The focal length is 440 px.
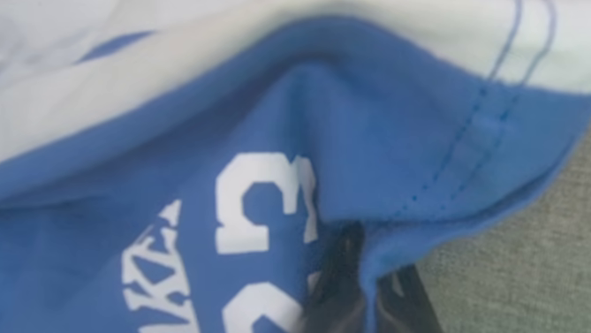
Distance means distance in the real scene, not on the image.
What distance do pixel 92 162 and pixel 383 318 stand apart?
6.9 cm

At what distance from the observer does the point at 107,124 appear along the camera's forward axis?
95 millimetres

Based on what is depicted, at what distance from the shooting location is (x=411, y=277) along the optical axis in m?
0.080

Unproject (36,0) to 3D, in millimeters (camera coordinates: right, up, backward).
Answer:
(-74, 48, -138)

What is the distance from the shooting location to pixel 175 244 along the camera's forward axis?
3.28 inches

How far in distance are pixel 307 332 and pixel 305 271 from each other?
0.015m

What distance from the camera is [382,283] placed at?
78 mm

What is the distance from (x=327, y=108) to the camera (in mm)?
79

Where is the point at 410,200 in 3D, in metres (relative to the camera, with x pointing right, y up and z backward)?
(0.021, -0.006, -0.077)

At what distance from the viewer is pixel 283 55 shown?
83mm

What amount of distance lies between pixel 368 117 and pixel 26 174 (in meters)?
0.078

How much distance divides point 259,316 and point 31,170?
63 mm

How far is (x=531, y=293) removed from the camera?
8.7cm

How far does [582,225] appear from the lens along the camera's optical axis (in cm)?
8.4

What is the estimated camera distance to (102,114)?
0.095m

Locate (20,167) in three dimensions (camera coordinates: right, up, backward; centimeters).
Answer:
(-6.0, 0.0, -10.4)
